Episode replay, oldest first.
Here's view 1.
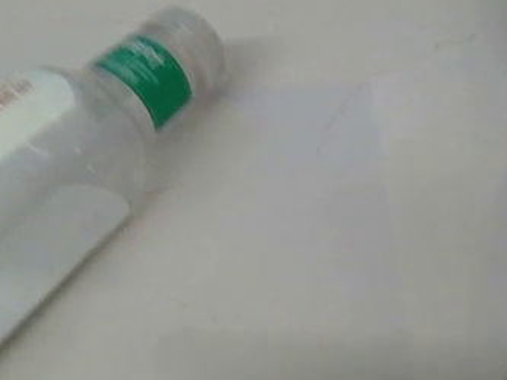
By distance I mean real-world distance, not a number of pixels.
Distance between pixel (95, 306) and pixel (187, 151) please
88mm
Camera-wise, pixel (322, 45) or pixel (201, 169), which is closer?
pixel (201, 169)
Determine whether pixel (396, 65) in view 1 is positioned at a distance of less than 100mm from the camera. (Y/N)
N
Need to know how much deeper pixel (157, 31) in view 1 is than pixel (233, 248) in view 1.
42mm
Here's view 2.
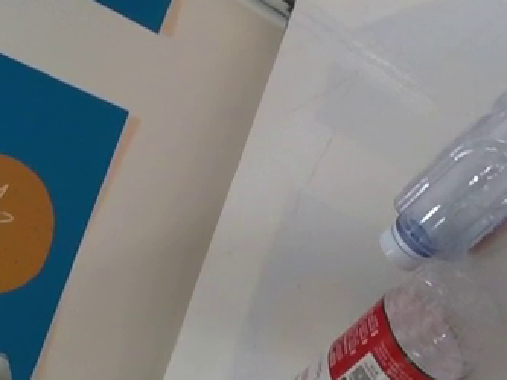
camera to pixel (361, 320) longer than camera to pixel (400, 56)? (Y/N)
N
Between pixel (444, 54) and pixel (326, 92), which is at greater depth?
pixel (326, 92)
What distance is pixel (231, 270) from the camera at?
663mm
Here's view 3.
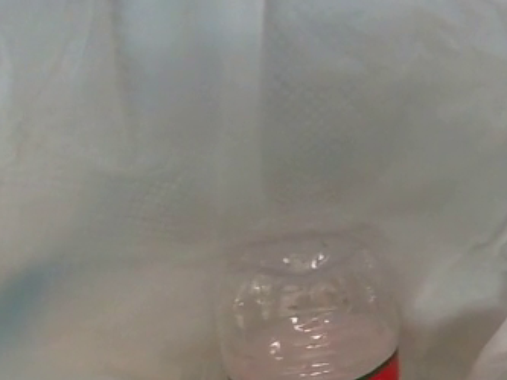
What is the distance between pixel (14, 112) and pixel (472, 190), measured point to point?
115mm
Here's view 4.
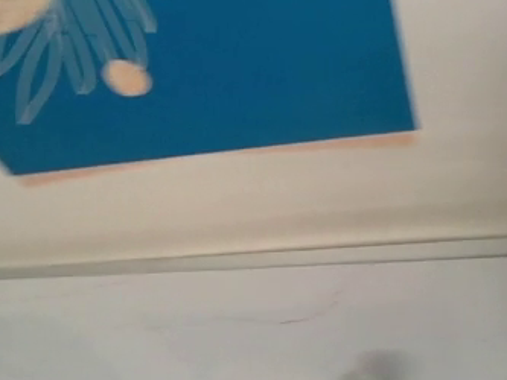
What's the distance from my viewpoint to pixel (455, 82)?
443mm
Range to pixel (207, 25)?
463mm
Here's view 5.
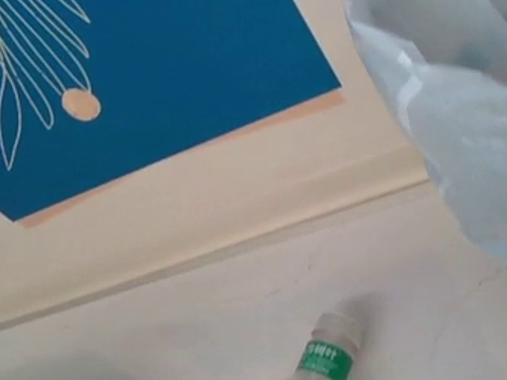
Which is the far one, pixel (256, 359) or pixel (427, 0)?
pixel (256, 359)
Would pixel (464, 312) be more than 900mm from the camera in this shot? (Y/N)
N
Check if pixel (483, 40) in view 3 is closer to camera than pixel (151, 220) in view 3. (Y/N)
Y
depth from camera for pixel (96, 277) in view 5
777mm
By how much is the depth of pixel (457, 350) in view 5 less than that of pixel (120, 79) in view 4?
78mm
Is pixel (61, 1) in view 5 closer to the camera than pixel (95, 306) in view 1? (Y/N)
N
